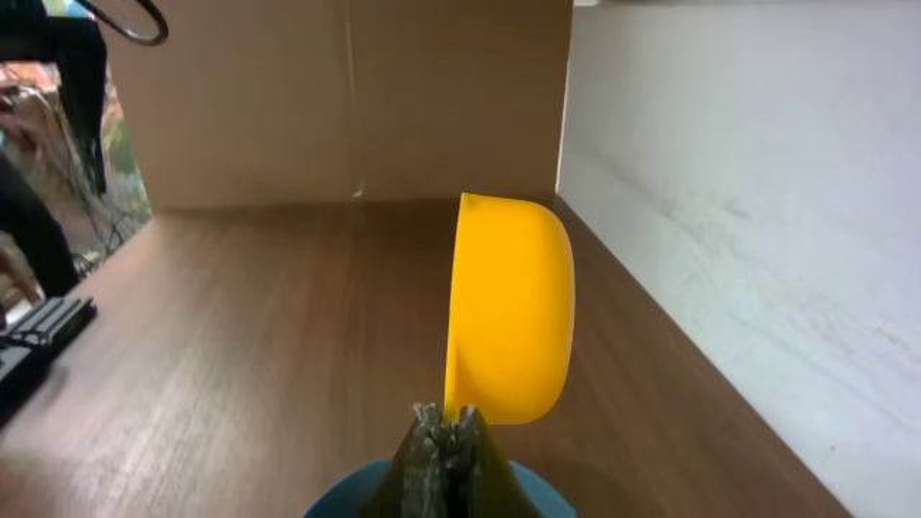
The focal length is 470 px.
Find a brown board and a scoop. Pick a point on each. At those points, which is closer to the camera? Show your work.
Brown board: at (344, 101), depth ≈ 86.8 cm
Scoop: at (507, 305), depth ≈ 10.8 cm
Compare the depths: 10.8 < 86.8
Answer: scoop
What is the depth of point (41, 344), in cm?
51.3
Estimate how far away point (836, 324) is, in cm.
37.9
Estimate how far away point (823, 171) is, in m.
0.38
